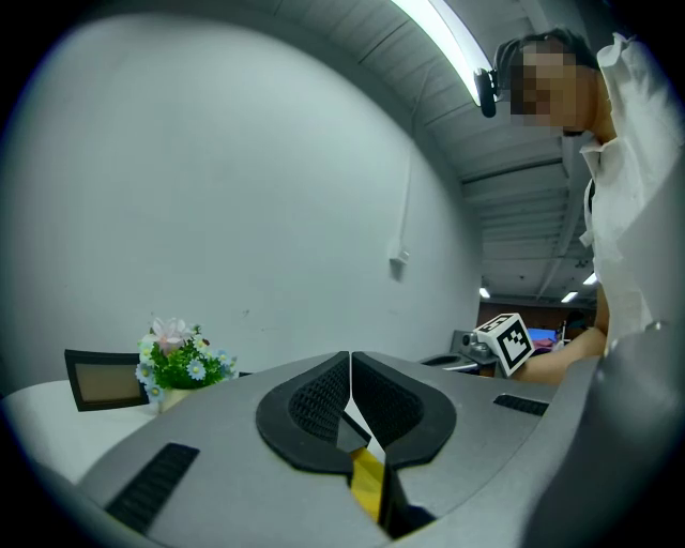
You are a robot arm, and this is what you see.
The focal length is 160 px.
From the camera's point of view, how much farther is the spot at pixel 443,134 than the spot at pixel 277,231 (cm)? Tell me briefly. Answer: 60 cm behind.
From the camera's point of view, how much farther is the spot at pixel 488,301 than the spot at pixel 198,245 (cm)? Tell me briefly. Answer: 358 cm behind.
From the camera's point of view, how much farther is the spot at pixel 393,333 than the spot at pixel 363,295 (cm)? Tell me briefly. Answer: 11 cm behind.
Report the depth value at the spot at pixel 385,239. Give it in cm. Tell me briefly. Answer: Roughly 70 cm from the viewpoint.
